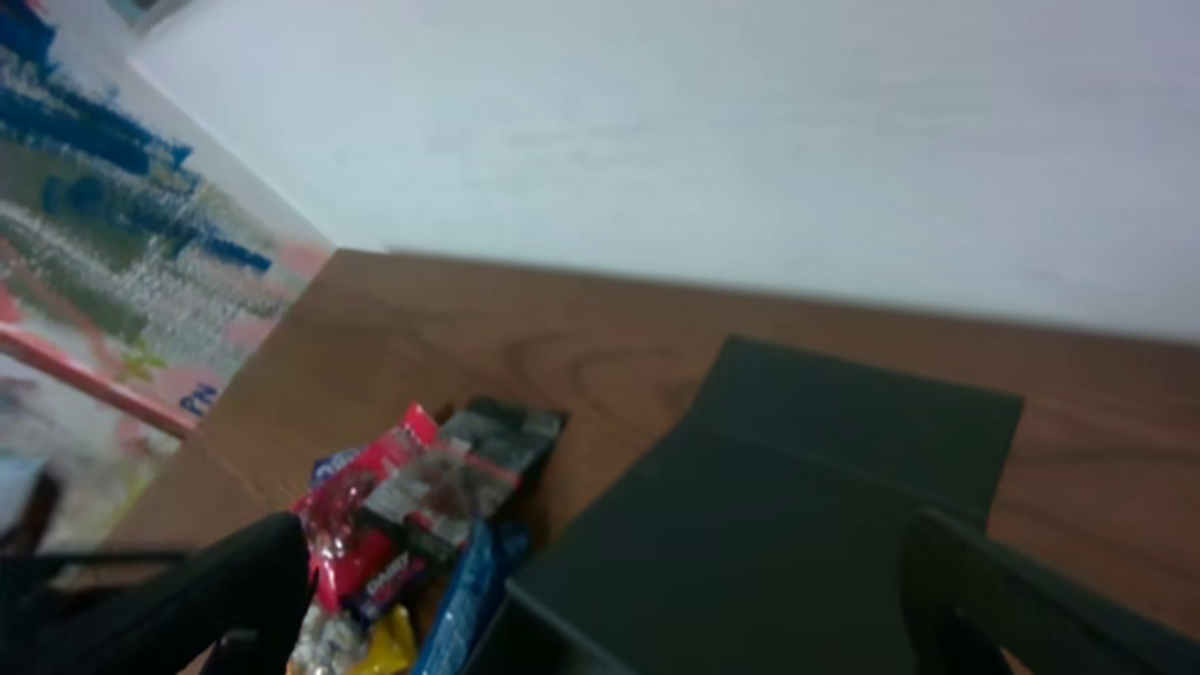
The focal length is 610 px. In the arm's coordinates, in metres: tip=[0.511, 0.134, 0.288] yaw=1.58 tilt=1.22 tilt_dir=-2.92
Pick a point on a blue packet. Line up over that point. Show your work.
Blue packet: pixel (497, 550)
Where the gripper would land: below the image
Offset right in the image ≈ -0.226 m
Offset up in the image ≈ 0.140 m
Image right, in the arm's axes = (cos(yaw), sin(yaw)) = (cos(1.58), sin(1.58)) = (-0.009, 1.000)
Image up, in the arm's axes = (-sin(yaw), cos(yaw)) = (-1.000, -0.009)
Move = offset right × image right + offset up × image up = -0.226 × (-0.009, 1.000) + 0.140 × (-1.000, -0.009) = (-0.138, -0.227) m
Goal = tip + move = (0.511, 0.134) + (-0.138, -0.227) = (0.373, -0.093) m
Length of the move = √((-0.138)² + (-0.227)²) = 0.266 m
Already lined up (within 0.02 m)? 0.266 ≥ 0.02, so no
